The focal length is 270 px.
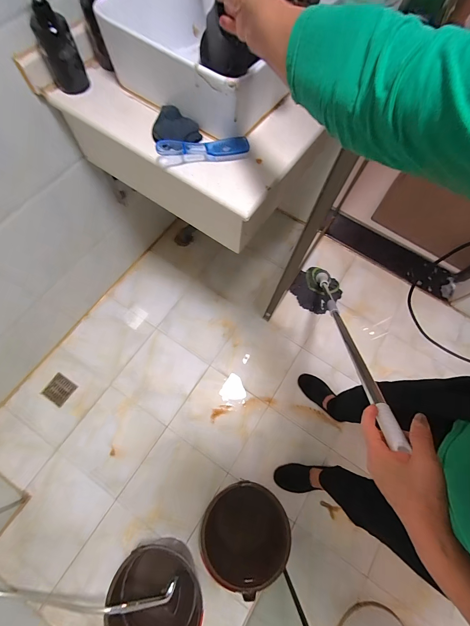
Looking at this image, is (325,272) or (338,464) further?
(325,272)

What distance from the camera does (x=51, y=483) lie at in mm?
999

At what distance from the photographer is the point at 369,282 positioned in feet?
4.322

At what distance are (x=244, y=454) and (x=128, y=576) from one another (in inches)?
20.47

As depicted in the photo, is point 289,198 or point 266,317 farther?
point 289,198

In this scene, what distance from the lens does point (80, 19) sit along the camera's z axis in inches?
22.58

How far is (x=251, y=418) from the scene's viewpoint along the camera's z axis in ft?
3.668

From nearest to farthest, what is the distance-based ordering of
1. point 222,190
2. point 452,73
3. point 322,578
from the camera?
point 452,73, point 222,190, point 322,578

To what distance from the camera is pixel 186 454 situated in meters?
1.061

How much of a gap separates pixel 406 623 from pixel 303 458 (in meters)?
0.558

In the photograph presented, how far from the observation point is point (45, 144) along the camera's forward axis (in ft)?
2.327

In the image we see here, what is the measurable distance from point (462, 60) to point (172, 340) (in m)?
1.135

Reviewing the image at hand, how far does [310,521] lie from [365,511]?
37.1cm

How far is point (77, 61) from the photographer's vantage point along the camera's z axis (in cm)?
58.0

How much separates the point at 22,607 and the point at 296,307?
4.618 ft

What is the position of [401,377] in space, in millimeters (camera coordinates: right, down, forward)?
(731, 283, 1187)

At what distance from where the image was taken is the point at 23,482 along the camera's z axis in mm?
1000

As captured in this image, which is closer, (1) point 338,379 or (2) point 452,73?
(2) point 452,73

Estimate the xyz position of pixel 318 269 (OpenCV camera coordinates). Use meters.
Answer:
(0.402, -0.211, 1.306)

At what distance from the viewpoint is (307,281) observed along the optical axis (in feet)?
4.330

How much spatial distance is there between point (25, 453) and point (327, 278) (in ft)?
4.720

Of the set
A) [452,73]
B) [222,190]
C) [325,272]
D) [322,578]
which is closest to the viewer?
[452,73]

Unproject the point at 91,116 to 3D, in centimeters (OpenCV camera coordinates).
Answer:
(-31.5, -43.2, 59.4)
